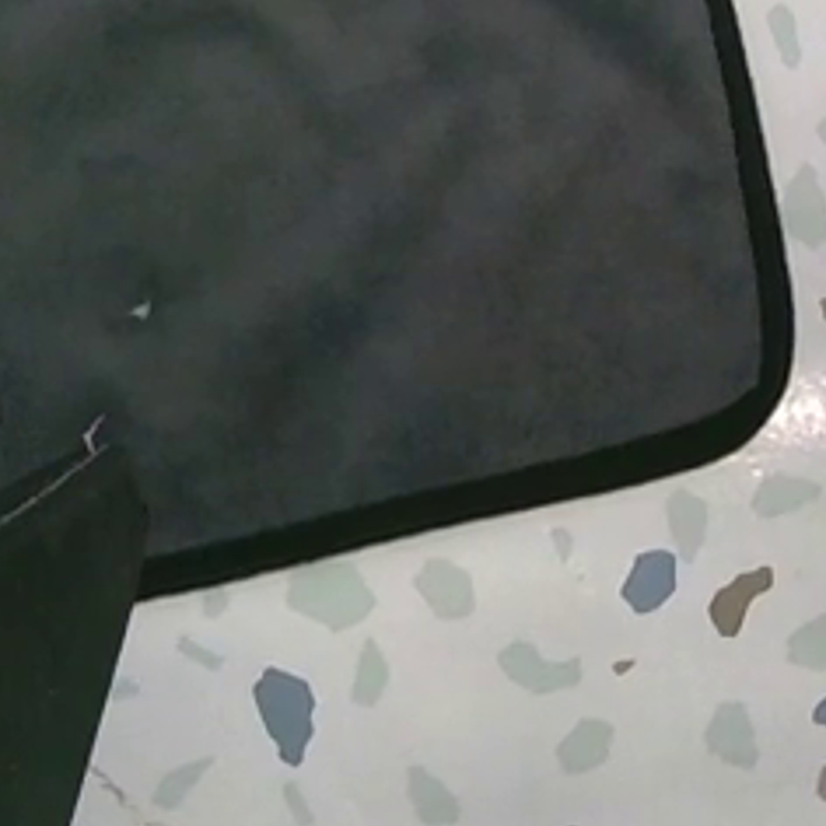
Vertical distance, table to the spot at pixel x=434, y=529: 0.000m
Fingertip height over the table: 0.181m
